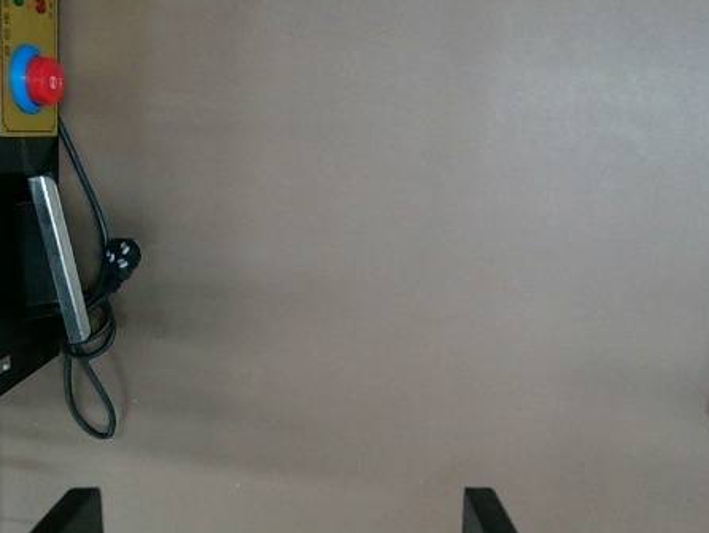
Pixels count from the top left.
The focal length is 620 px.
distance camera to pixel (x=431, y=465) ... 0.64 m
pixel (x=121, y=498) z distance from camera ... 0.68 m
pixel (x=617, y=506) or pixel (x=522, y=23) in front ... pixel (x=522, y=23)
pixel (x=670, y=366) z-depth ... 0.60 m
